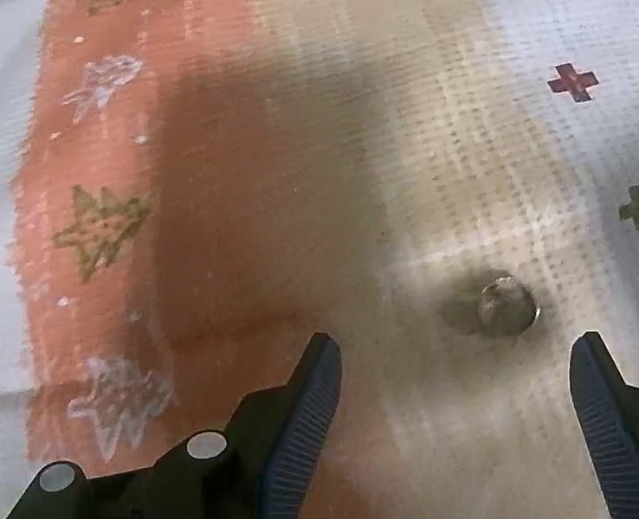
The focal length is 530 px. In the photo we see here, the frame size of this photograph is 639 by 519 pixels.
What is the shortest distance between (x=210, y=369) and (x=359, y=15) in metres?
0.15

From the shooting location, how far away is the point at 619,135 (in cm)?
16.9

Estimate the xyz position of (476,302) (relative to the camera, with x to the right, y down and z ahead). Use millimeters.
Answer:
(49, 14, 164)

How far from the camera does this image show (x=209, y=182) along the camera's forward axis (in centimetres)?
19.3

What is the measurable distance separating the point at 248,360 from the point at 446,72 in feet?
0.42

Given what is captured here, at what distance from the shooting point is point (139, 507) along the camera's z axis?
0.08 meters

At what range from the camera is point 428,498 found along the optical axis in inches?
5.90

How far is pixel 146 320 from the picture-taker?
181 mm

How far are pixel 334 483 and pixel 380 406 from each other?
1.15 inches

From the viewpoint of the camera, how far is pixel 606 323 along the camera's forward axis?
0.15 meters

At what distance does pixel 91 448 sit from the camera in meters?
0.17

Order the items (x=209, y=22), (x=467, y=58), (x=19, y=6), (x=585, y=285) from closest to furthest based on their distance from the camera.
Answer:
1. (x=585, y=285)
2. (x=467, y=58)
3. (x=209, y=22)
4. (x=19, y=6)

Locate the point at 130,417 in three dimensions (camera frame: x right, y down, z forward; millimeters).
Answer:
(-68, 54, 172)

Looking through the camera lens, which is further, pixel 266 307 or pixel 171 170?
pixel 171 170

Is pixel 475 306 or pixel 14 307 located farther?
pixel 14 307

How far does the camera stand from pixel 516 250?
0.17 metres

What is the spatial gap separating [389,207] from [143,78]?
12.3cm

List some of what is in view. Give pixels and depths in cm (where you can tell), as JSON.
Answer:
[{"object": "small silvery ring", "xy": [508, 308]}, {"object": "striped cloth", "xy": [358, 8], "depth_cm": 20.5}]
